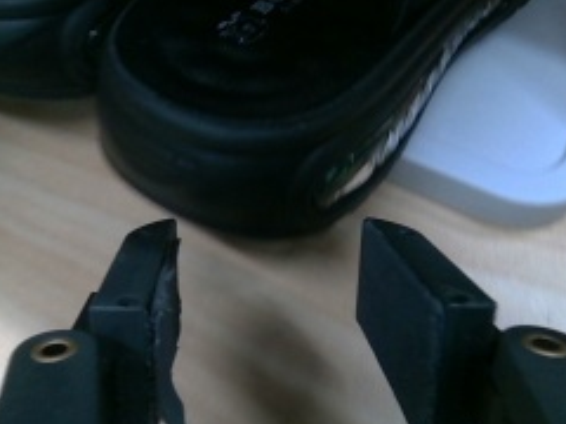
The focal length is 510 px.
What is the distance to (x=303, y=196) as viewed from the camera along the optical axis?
10.9 centimetres

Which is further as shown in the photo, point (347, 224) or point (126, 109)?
point (347, 224)

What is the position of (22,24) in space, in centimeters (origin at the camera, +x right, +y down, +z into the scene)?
(-6.3, -4.6, 11.9)

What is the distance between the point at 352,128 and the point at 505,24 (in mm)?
86

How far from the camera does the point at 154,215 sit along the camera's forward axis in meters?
0.14

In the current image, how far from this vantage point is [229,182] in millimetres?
105

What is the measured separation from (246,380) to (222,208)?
0.137ft

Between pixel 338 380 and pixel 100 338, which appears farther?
pixel 338 380

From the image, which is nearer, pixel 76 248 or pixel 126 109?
pixel 126 109

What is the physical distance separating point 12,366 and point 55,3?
9.4cm

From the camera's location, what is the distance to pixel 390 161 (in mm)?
133

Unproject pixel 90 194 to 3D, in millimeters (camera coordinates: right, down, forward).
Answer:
(-55, -5, 142)

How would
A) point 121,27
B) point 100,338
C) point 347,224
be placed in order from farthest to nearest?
point 347,224
point 121,27
point 100,338

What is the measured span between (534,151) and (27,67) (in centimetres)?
13.3

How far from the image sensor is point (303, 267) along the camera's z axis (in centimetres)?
13.3

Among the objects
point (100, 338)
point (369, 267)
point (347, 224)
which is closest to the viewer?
point (100, 338)

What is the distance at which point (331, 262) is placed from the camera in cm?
13.4

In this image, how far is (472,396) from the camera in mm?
73

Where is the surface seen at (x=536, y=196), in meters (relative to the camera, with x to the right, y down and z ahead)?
(0.061, -0.004, 0.133)

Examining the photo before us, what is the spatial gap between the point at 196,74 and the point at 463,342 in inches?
2.95

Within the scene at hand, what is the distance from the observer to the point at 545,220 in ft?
0.45

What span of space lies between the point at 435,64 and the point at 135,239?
0.09 metres

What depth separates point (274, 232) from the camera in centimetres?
11.5
